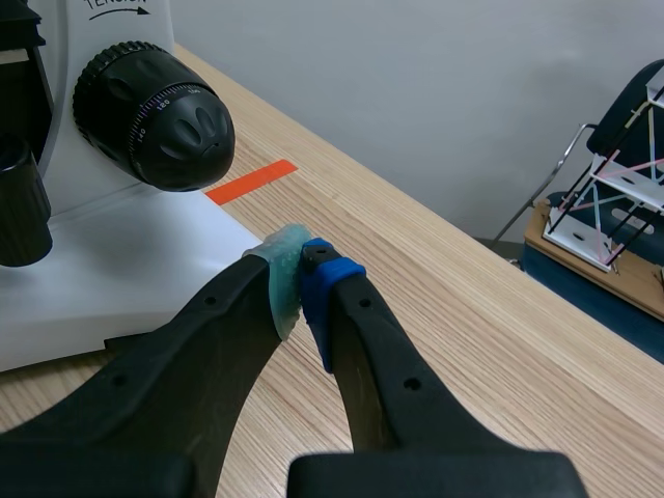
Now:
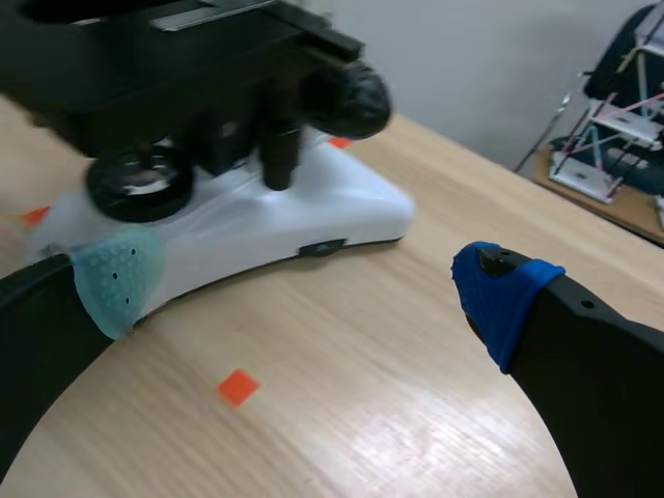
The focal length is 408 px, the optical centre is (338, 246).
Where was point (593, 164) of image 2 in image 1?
[594, 225]
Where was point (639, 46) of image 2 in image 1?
[649, 101]
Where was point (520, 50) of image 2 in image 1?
[521, 96]
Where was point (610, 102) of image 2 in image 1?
[613, 160]
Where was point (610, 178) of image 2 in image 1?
[611, 243]
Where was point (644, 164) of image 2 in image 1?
[652, 230]
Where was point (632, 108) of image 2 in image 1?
[639, 168]
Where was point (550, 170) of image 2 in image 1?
[545, 228]
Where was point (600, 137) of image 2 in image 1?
[601, 197]
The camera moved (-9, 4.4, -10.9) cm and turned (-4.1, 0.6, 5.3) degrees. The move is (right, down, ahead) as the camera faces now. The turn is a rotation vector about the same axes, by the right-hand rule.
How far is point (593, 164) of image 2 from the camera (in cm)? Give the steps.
In image 1: (594, 225)
Lens distortion: small
Without the rotation = (594, 225) rotated by (4.1, -0.6, -5.3) degrees = (586, 172)
Parallax in y = 172 − 164 = 8 px, too small to triangulate
Depth by eye ≈ 110.3 cm
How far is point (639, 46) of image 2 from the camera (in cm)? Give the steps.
In image 1: (649, 101)
Lens distortion: small
Without the rotation = (649, 101) rotated by (4.1, -0.6, -5.3) degrees = (635, 40)
Parallax in y = 40 − 46 = -6 px, too small to triangulate
Depth by eye ≈ 96.8 cm
